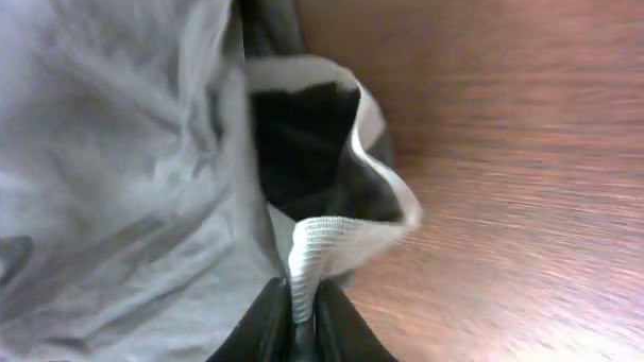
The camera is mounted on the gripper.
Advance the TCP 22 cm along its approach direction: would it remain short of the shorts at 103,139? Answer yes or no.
no
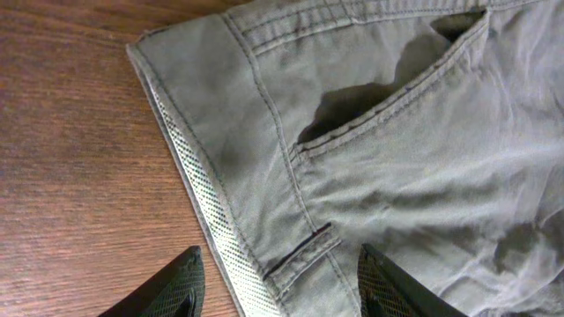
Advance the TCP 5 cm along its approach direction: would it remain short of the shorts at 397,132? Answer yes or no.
yes
